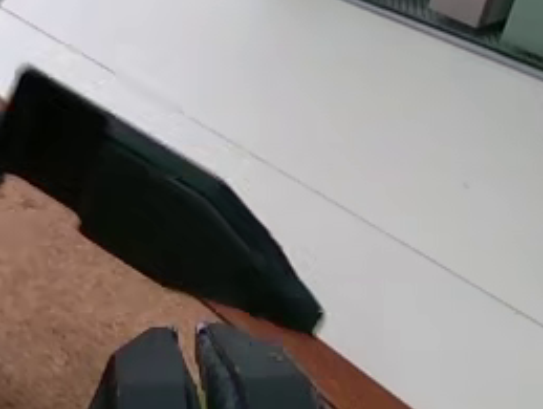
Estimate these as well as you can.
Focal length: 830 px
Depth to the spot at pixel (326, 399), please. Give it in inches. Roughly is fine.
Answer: Its depth is about 9 inches.
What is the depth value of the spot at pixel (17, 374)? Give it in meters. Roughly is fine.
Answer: I'd estimate 0.22 meters.
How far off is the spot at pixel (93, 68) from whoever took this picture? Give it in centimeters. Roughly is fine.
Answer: The camera is 43 centimeters from the spot at pixel (93, 68).
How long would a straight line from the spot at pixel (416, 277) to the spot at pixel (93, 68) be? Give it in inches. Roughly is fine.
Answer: Straight line: 8 inches.
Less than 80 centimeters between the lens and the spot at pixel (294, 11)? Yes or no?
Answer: yes
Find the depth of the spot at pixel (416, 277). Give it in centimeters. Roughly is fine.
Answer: I'd estimate 32 centimeters.
